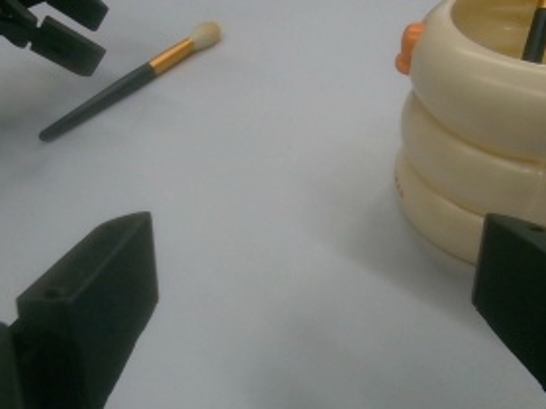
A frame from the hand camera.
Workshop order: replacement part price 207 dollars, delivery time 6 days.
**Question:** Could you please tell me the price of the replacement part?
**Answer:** 207 dollars

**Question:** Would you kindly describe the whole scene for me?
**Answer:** A brush with a dark handle, a gold-coloured band and pale bristles lies on a plain, light surface. To the right is a cream, rounded, ringed container with a small orange detail on its side and something dark sticking out of it. Dark gripper fingers show at the lower left and right edges, and more dark jaw-like parts are visible at the upper left.

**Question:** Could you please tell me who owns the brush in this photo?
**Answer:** I'm afraid the photo can't show who owns the brush.

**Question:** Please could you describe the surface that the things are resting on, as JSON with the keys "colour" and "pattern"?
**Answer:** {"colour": "light grey or white", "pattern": "plain"}

**Question:** How far apart are the cup at pixel column 535, row 118 and point column 325, row 122 in real space, point to point (cm)? Reply in plain English.
**Answer:** Estimated: 16.2 centimeters.

**Question:** distance camera point column 253, row 157
[cm] Reply in plain English.
**Answer:** I'd estimate 27.2 centimeters.

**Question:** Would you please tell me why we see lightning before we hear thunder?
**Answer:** Light travels much faster than sound, so the flash reaches us first.

